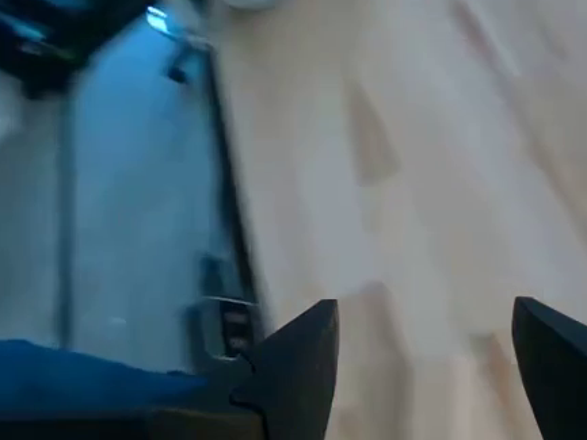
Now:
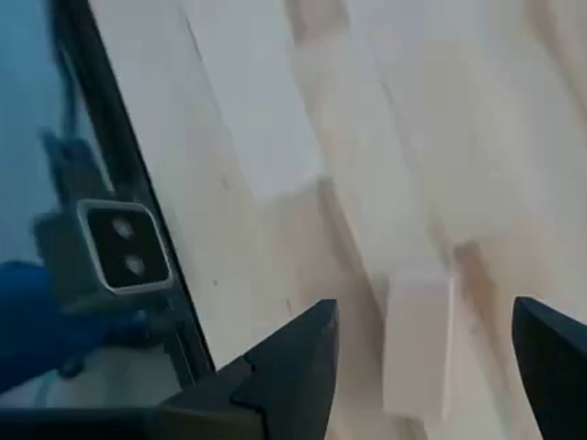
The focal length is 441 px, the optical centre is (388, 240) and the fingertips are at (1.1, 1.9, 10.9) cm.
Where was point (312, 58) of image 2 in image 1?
[371, 194]
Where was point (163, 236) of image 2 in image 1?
[255, 319]
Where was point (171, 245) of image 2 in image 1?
[261, 326]
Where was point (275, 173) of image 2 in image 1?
[346, 279]
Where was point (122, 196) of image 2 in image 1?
[242, 298]
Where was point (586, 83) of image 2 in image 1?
[579, 198]
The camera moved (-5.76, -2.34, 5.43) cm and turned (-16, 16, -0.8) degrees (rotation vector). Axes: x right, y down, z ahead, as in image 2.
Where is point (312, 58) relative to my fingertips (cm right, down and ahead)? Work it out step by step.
Match in image 1: (371, 194)
Lens distortion: small
Corrected for the turn = (371, 194) rotated by (16, -16, 0.8) degrees = (238, 54)
Disparity in x = 238 − 312 = -74 px
Pixels from centre = 238 − 388 = -150 px
Depth = (focal length × move right − pixels from centre × move ahead) ÷ disparity = (441 × (-5.76) − (-150) × 5.43) ÷ (-74) = (-2540.16 − (-814.5)) ÷ (-74) = -1725.66 ÷ (-74) = 23.3 cm
Right of the camera = (x − centre x) × depth ÷ focal length = (312 − 388) × 23.3 ÷ 441 = -4.0 cm
Down from the camera = (y − centre y) × depth ÷ focal length = (58 − 240) × 23.3 ÷ 441 = -9.6 cm
From the fingertips = (right, down, depth) − fingertips = (-4.0, -9.6, 23.3) − (1.1, 1.9, 10.9) = (-5.1, -11.5, 12.4) cm
Is that point where the fingertips would close? no
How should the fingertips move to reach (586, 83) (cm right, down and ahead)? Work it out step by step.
Match in image 1: (579, 198)
Lens distortion: small
Corrected for the turn = (579, 198) rotated by (16, -16, 0.8) degrees = (454, 77)
Disparity in x = 454 − 586 = -132 px
Pixels from centre = 454 − 388 = 66 px
Depth = (focal length × move right − pixels from centre × move ahead) ÷ disparity = (441 × (-5.76) − 66 × 5.43) ÷ (-132) = (-2540.16 − 358.38) ÷ (-132) = -2898.54 ÷ (-132) = 22.0 cm
Right of the camera = (x − centre x) × depth ÷ focal length = (586 − 388) × 22.0 ÷ 441 = 9.9 cm
Down from the camera = (y − centre y) × depth ÷ focal length = (83 − 240) × 22.0 ÷ 441 = -7.8 cm
From the fingertips = (right, down, depth) − fingertips = (9.9, -7.8, 22.0) − (1.1, 1.9, 10.9) = (8.8, -9.7, 11.1) cm
Is that point where the fingertips would close? no
